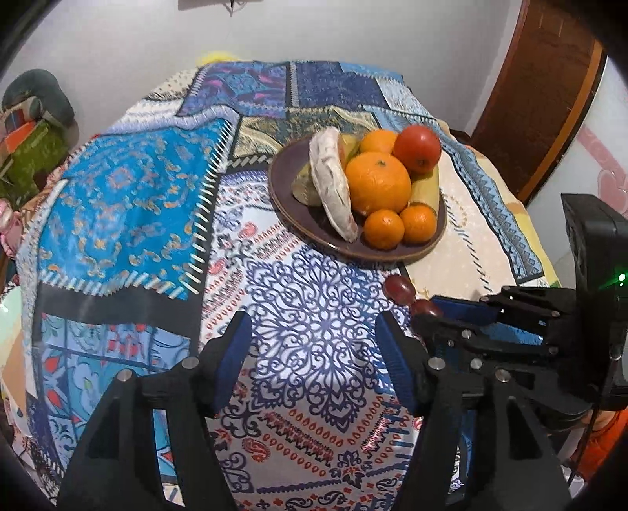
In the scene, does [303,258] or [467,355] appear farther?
[303,258]

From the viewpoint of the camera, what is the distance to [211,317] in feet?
0.52

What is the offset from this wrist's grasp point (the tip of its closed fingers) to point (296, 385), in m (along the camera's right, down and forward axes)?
(-0.012, 0.050, 0.008)

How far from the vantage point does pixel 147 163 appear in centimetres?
21.1

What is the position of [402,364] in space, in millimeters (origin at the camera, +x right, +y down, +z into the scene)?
(32, 41, 79)

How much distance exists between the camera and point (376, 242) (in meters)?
0.20

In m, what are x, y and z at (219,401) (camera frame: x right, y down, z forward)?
(-0.032, 0.050, 0.066)

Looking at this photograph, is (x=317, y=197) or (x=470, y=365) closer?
(x=470, y=365)

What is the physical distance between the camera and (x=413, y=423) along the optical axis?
123 millimetres

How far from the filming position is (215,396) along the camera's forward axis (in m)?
0.06

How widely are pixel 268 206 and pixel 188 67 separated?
1229mm

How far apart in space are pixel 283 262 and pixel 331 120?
28.6cm

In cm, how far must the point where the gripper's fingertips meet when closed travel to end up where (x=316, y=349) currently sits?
3.9

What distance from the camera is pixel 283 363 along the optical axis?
147 millimetres

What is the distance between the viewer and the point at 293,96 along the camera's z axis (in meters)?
0.40

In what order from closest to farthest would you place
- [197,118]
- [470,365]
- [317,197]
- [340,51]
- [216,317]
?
[470,365] → [216,317] → [317,197] → [197,118] → [340,51]

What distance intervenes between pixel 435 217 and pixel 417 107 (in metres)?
0.40

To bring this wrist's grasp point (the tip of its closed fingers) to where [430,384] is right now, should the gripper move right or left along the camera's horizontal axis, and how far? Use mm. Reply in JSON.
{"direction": "right", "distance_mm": 39}

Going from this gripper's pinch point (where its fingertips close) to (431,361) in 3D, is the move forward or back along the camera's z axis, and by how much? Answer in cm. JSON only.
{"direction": "back", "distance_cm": 5.7}

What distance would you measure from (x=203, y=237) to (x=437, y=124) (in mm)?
529

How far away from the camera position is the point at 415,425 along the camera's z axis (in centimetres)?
12.1

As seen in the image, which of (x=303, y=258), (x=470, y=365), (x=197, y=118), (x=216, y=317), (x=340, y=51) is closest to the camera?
(x=470, y=365)

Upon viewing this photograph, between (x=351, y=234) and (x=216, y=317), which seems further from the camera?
(x=351, y=234)

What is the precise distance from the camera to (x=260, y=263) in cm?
18.3

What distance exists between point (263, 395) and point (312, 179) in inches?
6.82

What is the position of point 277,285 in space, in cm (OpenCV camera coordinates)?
(-2.8, 2.3, 17.5)

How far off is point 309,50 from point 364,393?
144.3cm
